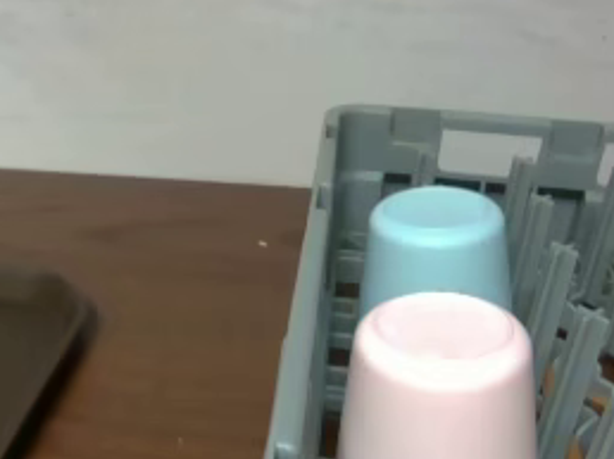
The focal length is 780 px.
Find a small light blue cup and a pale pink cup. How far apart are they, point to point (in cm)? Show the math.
Small light blue cup: at (436, 248), depth ≈ 30.6 cm
Pale pink cup: at (436, 431), depth ≈ 23.6 cm
Offset in the image plane ≈ 6.3 cm
Depth offset = 30.6 - 23.6 = 7.0 cm
Distance = sqrt(offset in the image plane^2 + depth offset^2) = sqrt(6.3^2 + 7.0^2) = 9.4 cm
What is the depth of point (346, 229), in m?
0.495
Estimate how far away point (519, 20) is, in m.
0.540
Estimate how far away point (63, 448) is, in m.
0.355
